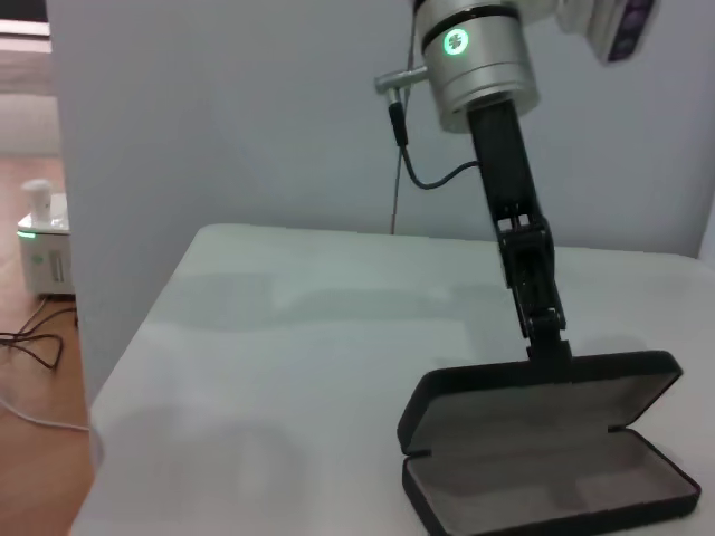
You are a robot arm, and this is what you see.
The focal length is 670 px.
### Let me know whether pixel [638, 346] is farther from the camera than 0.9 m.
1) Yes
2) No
2

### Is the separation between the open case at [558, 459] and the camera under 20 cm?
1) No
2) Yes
1

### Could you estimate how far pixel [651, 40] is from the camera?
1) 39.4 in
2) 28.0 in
2

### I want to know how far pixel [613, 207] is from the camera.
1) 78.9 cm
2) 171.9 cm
1

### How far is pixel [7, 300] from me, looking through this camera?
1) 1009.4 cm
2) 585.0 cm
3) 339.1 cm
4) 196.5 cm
4

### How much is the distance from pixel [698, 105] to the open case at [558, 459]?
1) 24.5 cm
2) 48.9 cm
2

